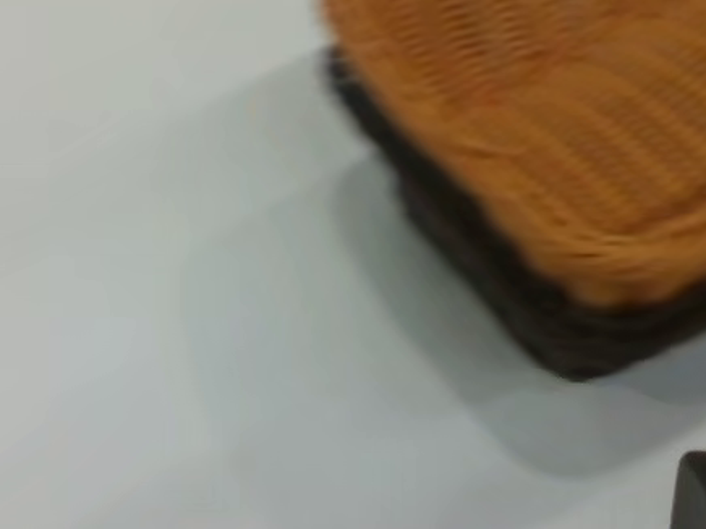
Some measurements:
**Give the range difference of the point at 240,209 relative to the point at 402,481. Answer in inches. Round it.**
Around 3 inches.

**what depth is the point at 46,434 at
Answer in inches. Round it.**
Around 17 inches.

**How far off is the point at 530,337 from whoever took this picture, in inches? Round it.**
Around 17 inches.

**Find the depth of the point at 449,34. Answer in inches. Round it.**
Around 19 inches.

